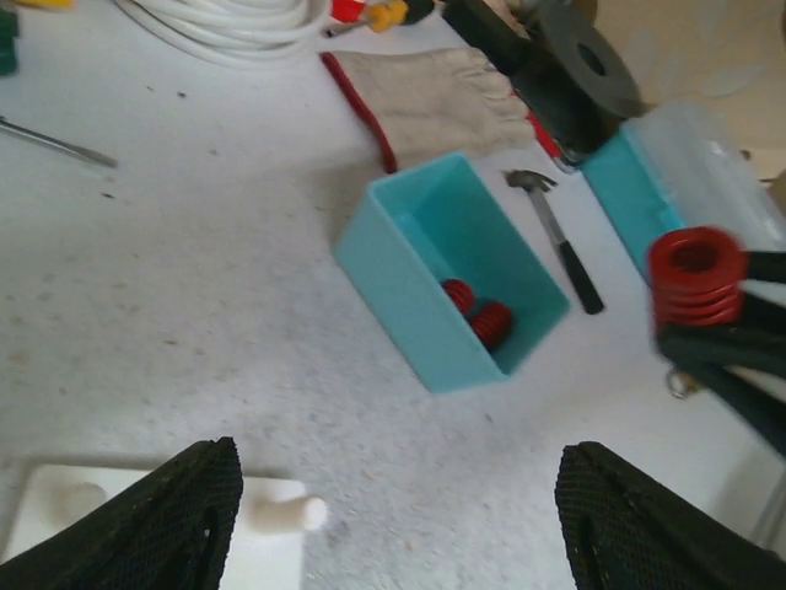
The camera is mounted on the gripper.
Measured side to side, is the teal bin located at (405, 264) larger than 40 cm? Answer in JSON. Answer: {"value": false}
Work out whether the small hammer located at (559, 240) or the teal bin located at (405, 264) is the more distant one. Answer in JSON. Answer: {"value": "small hammer"}
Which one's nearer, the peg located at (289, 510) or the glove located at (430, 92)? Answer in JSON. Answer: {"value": "peg"}
